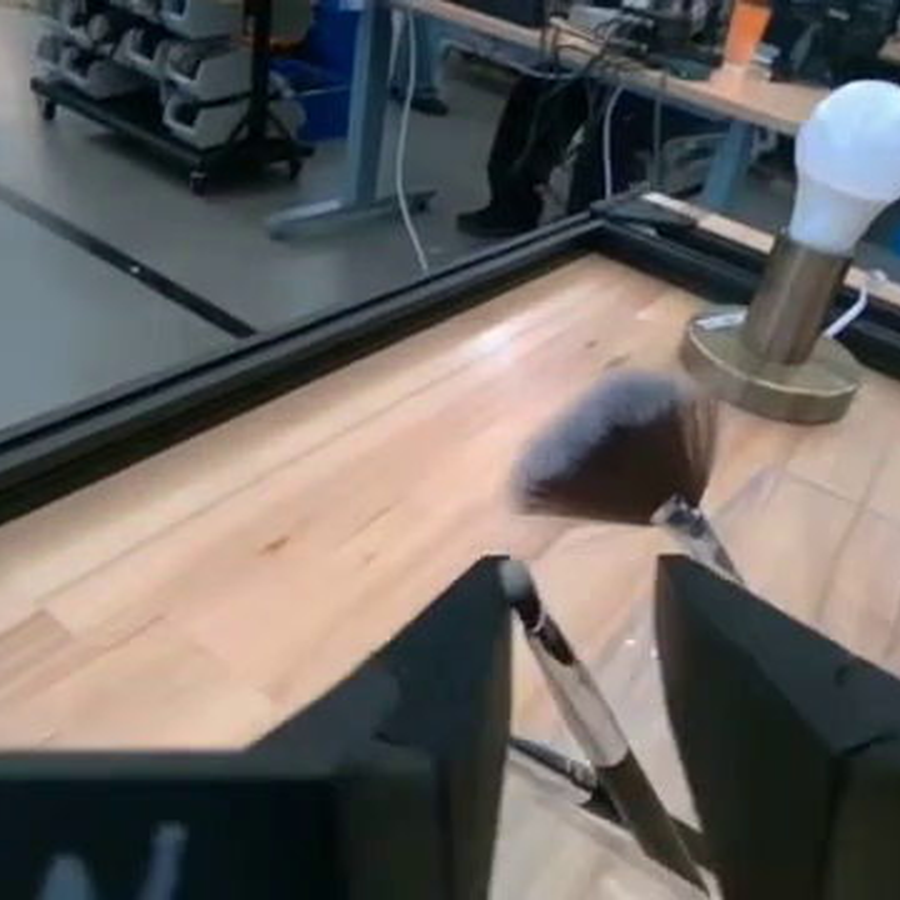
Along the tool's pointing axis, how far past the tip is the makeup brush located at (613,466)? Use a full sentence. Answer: Counting only the direction the gripper points, the makeup brush located at (613,466) is ahead of the jaw tips by 1.6 in.
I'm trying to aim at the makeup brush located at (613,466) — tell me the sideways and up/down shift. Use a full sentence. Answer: You point straight at the makeup brush located at (613,466) after moving 0.3 in right and 0.2 in up.
